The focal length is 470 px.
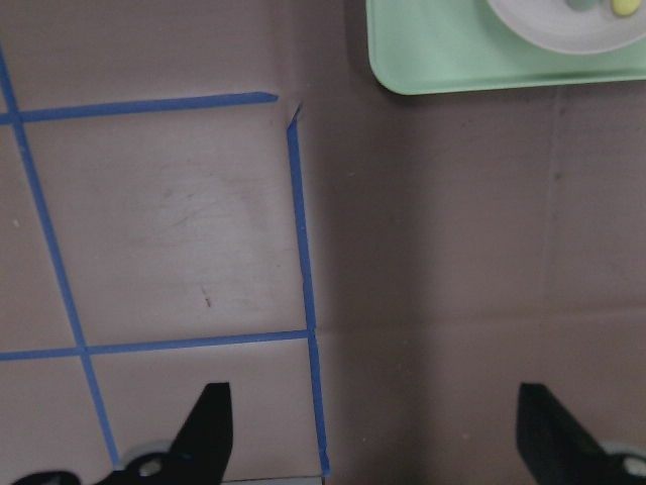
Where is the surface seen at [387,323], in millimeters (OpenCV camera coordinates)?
(59, 87, 501)

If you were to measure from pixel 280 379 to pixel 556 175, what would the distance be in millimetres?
354

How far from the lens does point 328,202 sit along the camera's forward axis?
45.4 cm

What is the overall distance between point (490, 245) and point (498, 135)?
0.108m

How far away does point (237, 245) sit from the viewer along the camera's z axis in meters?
0.465

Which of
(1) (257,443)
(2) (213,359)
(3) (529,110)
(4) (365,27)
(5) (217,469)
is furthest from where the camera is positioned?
(1) (257,443)

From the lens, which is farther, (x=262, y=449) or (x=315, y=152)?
(x=262, y=449)

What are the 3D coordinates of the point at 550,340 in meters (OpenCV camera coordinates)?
(0.239, 0.107, 0.513)

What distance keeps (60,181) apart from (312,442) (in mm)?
387

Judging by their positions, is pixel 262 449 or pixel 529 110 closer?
pixel 529 110

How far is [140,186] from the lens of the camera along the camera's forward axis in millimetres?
442

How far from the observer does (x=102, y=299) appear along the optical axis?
0.481 m

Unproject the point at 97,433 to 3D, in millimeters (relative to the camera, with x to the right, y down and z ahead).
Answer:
(-268, 220, 538)

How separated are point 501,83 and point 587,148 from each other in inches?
4.21

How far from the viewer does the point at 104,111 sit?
0.418m

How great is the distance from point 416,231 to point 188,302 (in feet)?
0.796

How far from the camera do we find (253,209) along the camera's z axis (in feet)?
1.489

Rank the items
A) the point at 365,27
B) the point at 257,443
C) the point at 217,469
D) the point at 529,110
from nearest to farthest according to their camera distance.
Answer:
the point at 217,469
the point at 365,27
the point at 529,110
the point at 257,443

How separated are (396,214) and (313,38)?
6.93 inches

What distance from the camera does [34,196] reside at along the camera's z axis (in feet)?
1.449

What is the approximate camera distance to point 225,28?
399mm

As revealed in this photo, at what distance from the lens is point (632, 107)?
43.1 cm

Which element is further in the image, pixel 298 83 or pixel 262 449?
pixel 262 449
